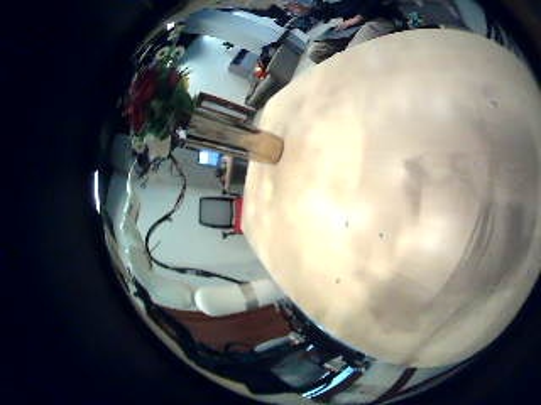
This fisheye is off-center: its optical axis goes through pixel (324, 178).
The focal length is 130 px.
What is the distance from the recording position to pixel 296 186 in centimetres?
30.7

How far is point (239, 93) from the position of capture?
2722 mm

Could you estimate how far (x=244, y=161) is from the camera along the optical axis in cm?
208.4

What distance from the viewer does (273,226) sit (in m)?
0.360

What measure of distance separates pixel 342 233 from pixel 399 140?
0.174 metres

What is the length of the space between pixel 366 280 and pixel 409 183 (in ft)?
0.536

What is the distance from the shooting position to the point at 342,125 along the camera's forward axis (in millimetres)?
240

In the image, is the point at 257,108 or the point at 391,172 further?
the point at 257,108

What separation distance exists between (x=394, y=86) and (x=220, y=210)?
6.820 ft

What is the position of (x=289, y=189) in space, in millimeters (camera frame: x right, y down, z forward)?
(-92, 30, 325)

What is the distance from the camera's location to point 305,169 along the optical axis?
296mm

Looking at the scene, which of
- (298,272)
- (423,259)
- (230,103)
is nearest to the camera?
(423,259)

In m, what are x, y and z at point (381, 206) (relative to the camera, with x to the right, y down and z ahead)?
(0.080, 0.041, 0.170)

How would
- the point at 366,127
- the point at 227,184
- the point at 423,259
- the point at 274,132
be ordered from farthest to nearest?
the point at 227,184 > the point at 274,132 > the point at 366,127 > the point at 423,259

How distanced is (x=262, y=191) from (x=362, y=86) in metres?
0.451

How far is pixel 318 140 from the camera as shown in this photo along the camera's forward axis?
0.280m

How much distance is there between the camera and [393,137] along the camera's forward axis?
0.562 feet

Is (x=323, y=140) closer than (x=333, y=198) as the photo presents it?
No

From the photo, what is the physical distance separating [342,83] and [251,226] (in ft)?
2.063

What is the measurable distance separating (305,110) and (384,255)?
389mm

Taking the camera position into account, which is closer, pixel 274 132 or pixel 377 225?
pixel 377 225

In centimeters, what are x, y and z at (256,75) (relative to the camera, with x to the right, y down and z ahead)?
(-157.5, -236.3, 213.3)

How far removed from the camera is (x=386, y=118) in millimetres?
181
